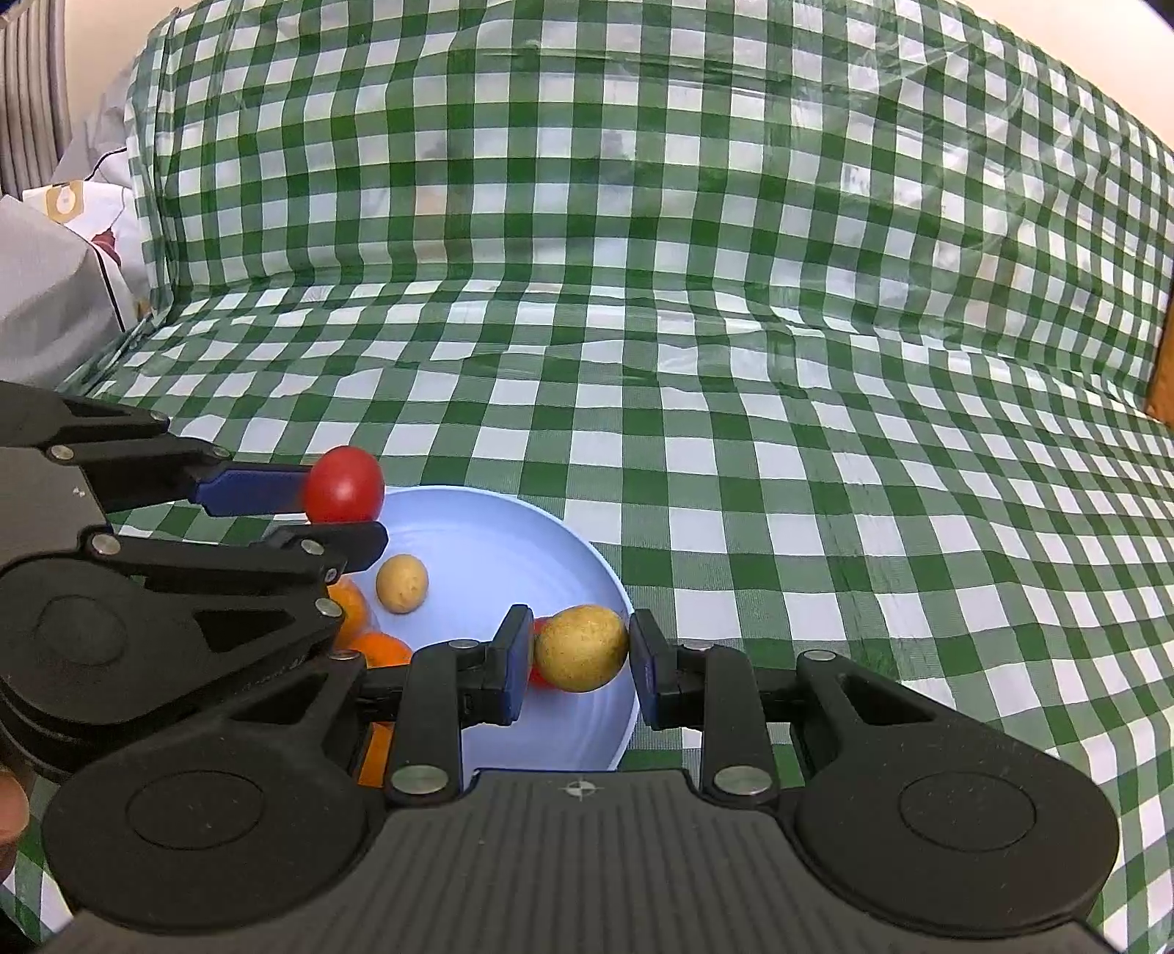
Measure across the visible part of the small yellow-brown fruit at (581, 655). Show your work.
Physical size ≈ 2.3 cm
Opposite edges: (577, 606), (584, 691)
Apparent size = √((584 - 577)² + (691 - 606)²) = 85 px
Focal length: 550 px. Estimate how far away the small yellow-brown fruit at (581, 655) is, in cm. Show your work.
Distance = focal length · physical size / apparent size = 550 · 2.3 / 85 = 14.9 cm
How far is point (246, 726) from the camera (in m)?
0.06
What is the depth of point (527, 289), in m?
0.52
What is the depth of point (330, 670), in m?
0.08
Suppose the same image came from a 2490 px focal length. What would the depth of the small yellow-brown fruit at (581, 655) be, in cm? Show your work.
Distance = focal length · physical size / apparent size = 2490 · 2.3 / 85 = 67.4 cm
